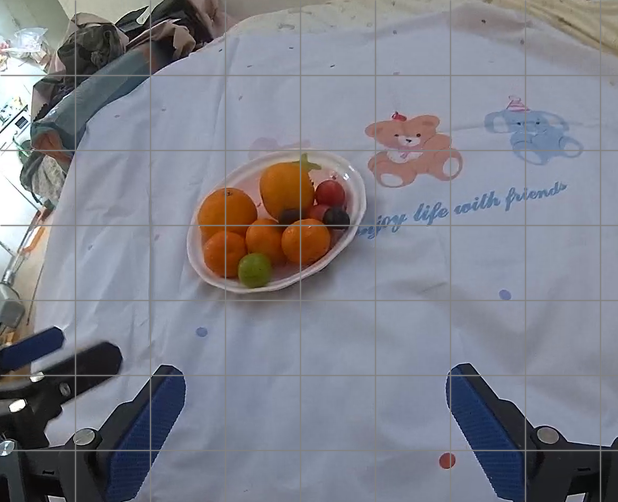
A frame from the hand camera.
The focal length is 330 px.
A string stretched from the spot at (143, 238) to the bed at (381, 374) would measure 331 mm.
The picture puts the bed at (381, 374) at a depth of 221 mm.
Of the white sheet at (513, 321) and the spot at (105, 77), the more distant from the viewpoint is the spot at (105, 77).
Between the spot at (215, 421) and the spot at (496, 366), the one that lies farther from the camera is the spot at (215, 421).
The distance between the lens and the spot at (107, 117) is 495 mm.
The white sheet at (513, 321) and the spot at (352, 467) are 159 mm apart.
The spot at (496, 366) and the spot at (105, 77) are 818 mm apart.
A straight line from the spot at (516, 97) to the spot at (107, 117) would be 684 mm long.
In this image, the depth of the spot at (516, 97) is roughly 361 mm.
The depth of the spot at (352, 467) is 184 mm.
